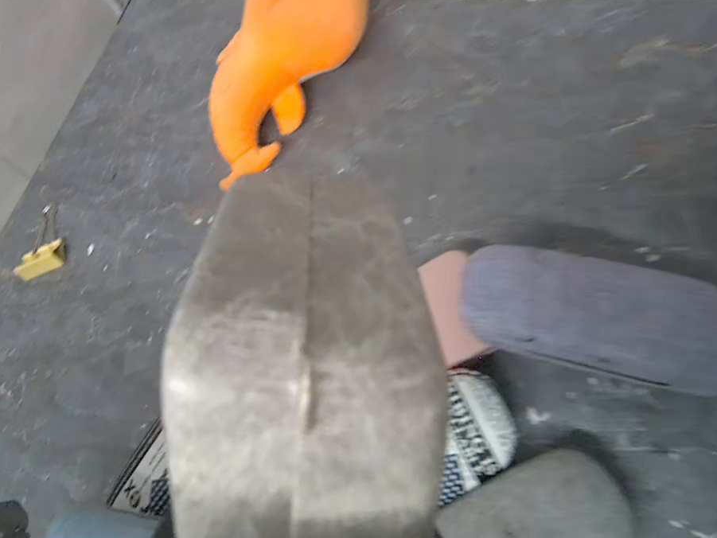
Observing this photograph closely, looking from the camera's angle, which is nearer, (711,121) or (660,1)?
(711,121)

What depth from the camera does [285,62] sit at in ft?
1.553

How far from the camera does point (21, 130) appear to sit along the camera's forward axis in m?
0.642

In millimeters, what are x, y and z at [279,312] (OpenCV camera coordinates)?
(-10, 4, 62)

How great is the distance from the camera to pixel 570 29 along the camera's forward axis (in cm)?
46.2

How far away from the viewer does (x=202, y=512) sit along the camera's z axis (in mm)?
63

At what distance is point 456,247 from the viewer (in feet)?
1.390

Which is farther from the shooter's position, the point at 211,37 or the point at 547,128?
the point at 211,37

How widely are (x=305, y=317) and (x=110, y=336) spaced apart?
48.7 centimetres

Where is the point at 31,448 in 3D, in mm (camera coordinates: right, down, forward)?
(-298, 150, 473)

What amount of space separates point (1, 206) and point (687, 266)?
730mm

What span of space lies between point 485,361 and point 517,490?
8.2 cm

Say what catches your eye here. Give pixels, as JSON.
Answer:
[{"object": "long pale grey glasses case", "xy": [304, 390]}]

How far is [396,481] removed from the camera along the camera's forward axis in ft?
0.209

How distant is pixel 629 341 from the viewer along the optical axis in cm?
32.9

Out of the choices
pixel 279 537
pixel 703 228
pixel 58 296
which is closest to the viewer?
pixel 279 537

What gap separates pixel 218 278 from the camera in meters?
0.065

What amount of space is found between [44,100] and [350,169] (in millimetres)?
471
